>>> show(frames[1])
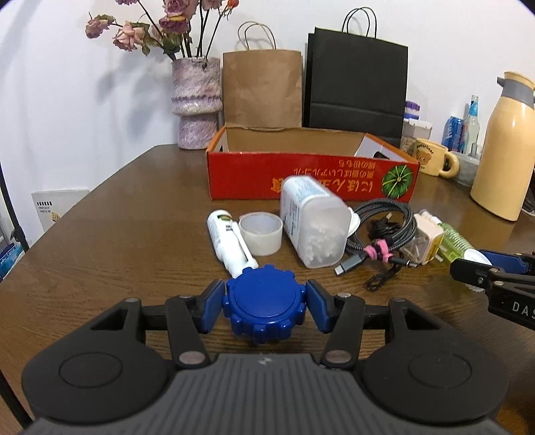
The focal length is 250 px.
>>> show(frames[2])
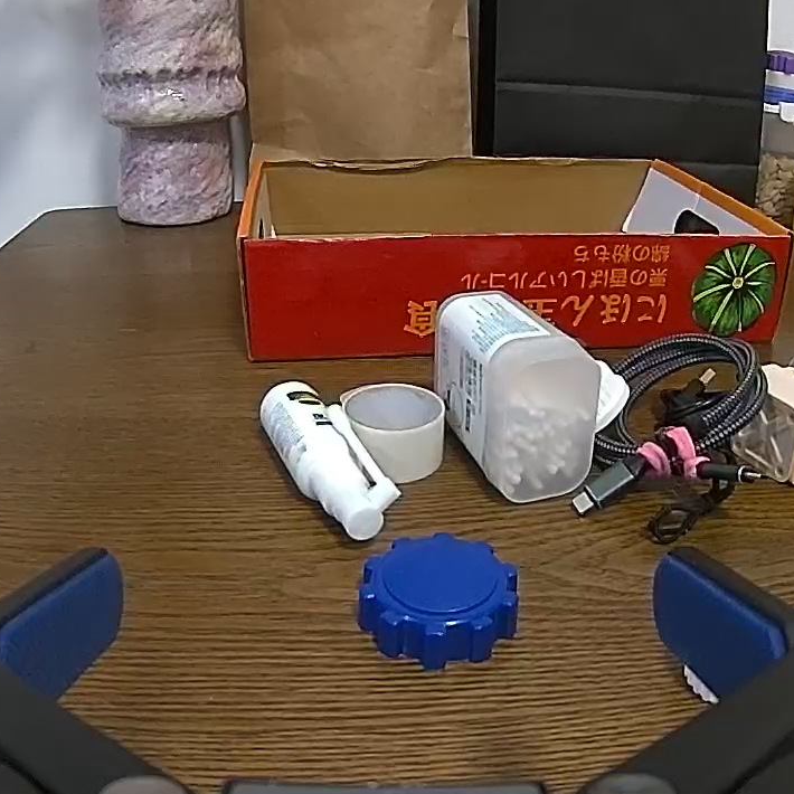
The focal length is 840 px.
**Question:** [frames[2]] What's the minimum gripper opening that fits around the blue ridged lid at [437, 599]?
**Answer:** 52 millimetres

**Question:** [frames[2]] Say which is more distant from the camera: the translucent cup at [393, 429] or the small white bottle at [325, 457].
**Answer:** the translucent cup

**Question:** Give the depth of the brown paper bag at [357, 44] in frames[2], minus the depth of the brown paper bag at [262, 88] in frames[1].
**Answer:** 147 millimetres

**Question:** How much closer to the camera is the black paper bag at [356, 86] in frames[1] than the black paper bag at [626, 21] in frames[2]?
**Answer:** 152 millimetres

